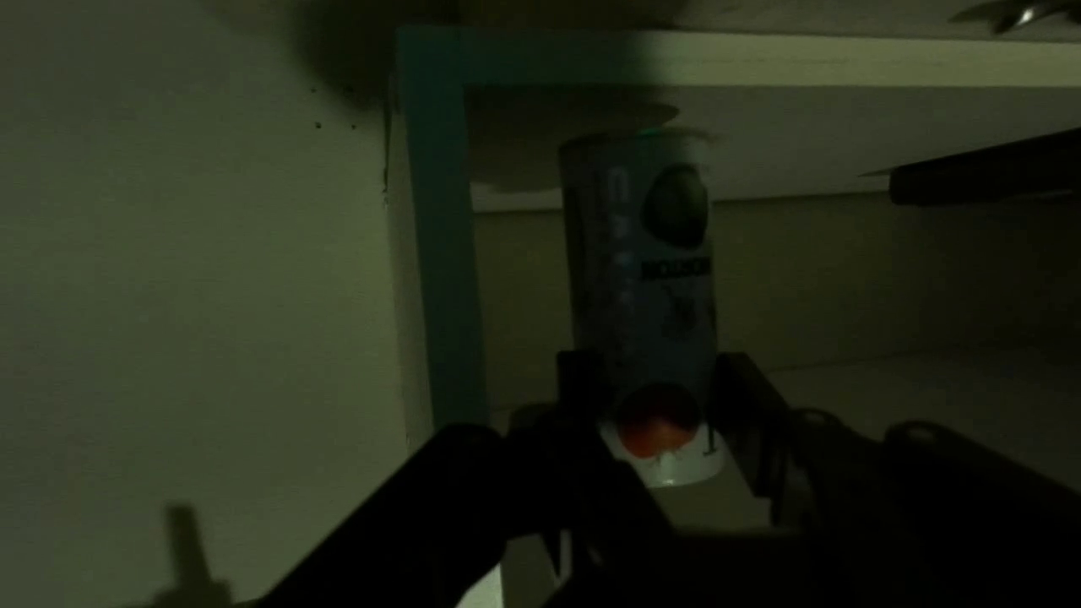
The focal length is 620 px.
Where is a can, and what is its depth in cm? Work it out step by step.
Pixel: (636, 174)
Edge pixels: (572, 311), (713, 305)
Size in the image = √((713 − 572)² + (311 − 305)²) = 141 px
Physical size ≈ 3.6 cm
Distance = focal length × physical size / size in the image = 620 × 3.6 / 141 = 15.8 cm
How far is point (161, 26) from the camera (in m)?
0.441
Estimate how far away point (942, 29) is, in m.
0.162
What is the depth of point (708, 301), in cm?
15.9
